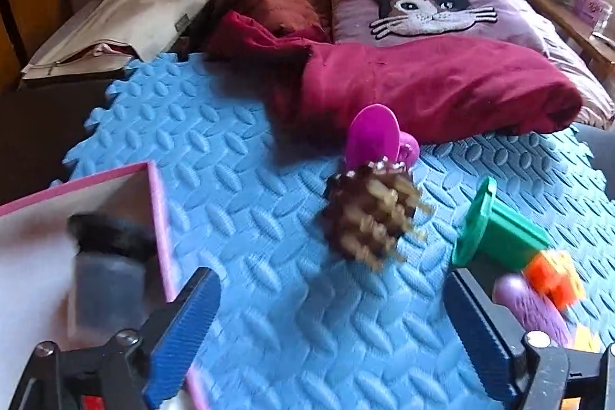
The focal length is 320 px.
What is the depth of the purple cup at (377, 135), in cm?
23.4
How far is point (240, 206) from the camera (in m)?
0.213
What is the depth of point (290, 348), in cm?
16.0
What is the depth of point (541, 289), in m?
0.164
